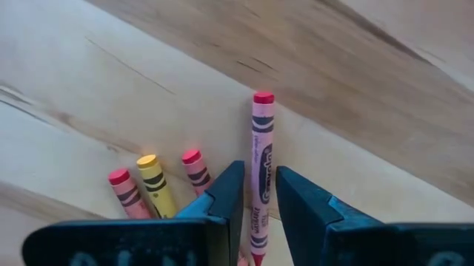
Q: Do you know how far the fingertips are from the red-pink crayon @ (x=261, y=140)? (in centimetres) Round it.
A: roughly 3 centimetres
